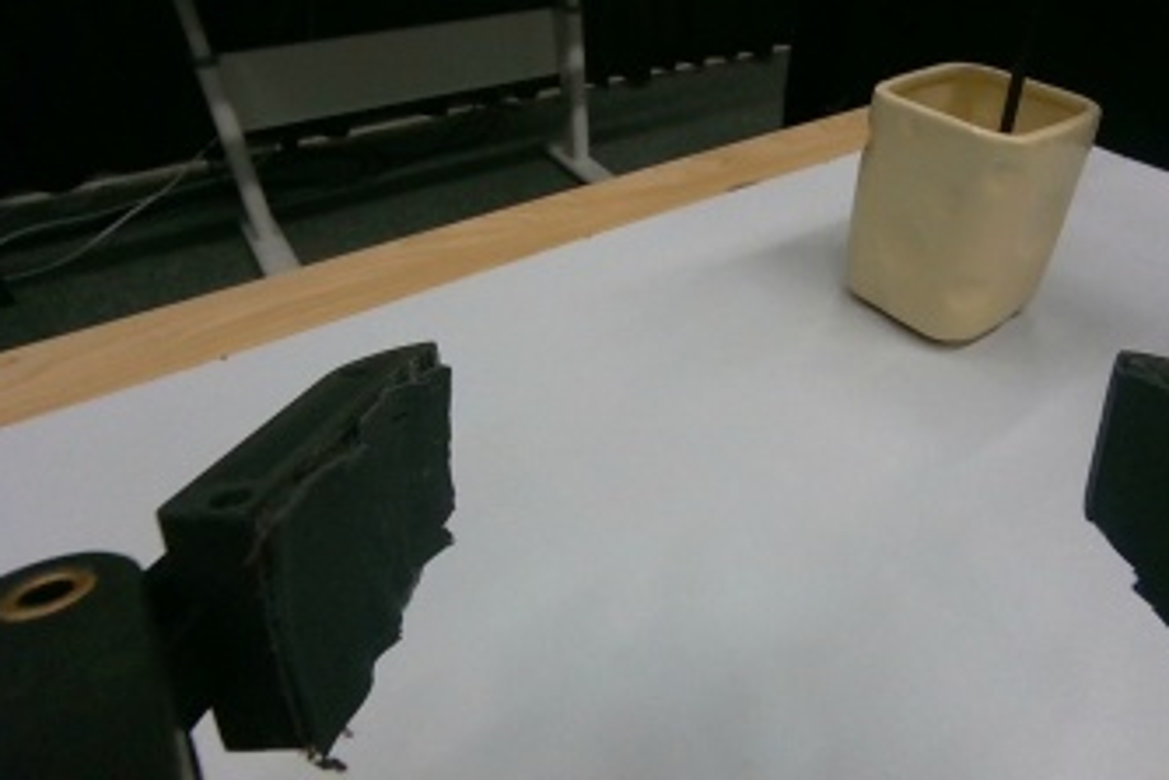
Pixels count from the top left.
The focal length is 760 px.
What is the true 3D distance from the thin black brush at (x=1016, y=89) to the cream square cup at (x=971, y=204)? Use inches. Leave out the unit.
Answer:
2.5
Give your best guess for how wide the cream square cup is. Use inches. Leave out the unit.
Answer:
3.9
